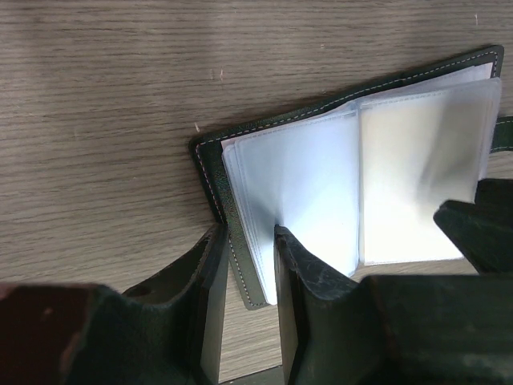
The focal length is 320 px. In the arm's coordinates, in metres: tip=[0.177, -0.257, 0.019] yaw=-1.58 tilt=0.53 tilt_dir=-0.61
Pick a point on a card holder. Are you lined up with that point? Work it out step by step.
Card holder: at (205, 147)
Where the gripper would land: (249, 231)
Gap right in the image: about -0.017 m
Gap up in the image: about 0.042 m
Image right, in the arm's axes = (cos(yaw), sin(yaw)) = (cos(-1.58), sin(-1.58)) = (-0.009, -1.000)
Image up, in the arm's axes = (-sin(yaw), cos(yaw)) = (1.000, -0.009)
Move = gap right * image right + gap up * image up = -0.017 * (-0.009, -1.000) + 0.042 * (1.000, -0.009) = (0.042, 0.017) m
Target = tip + move = (0.177, -0.257) + (0.042, 0.017) = (0.219, -0.240) m
Distance to move = sqrt(0.042^2 + 0.017^2) = 0.045 m
Lined up (within 0.02 m)? 0.045 >= 0.02, so no
